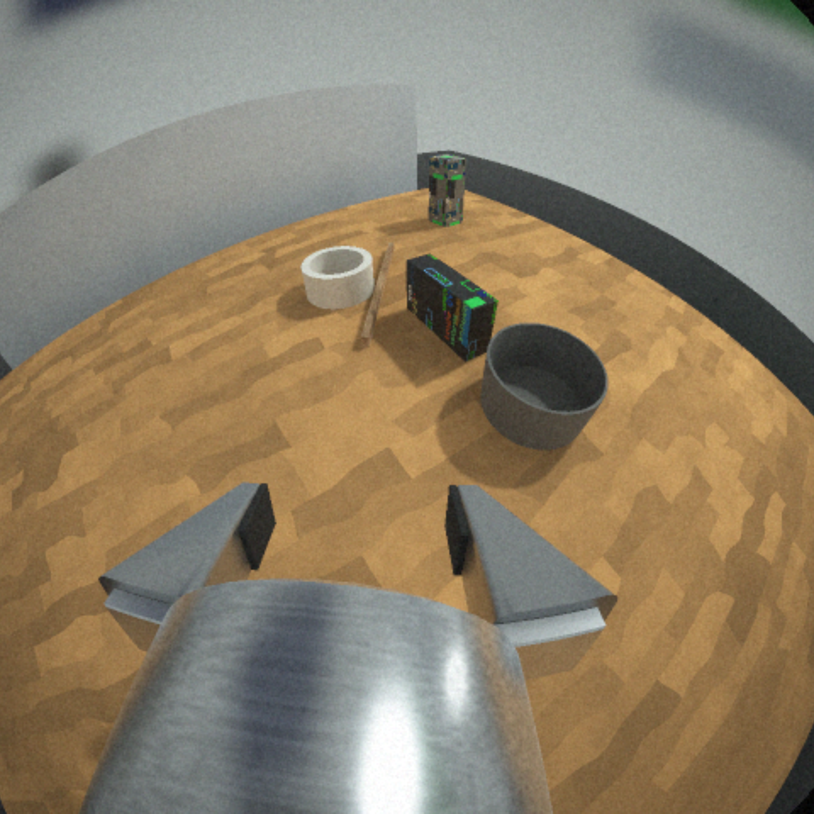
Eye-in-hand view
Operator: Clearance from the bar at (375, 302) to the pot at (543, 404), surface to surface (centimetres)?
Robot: 14 centimeters
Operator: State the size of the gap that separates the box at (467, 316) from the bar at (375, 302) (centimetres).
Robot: 4 centimeters
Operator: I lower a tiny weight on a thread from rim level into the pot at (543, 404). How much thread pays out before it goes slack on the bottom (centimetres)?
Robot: 6 centimeters
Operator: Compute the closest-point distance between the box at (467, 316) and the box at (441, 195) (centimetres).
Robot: 27 centimeters
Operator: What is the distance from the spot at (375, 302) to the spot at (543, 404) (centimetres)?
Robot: 24 centimeters
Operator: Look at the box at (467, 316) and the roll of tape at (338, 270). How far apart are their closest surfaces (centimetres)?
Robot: 6 centimeters
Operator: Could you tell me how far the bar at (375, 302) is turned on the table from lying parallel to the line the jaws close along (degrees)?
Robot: 83°
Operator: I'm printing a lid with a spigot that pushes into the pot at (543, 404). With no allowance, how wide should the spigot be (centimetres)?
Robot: 11 centimeters
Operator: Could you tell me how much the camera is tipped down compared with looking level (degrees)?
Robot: 50°
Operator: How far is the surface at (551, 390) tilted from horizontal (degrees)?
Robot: 0°
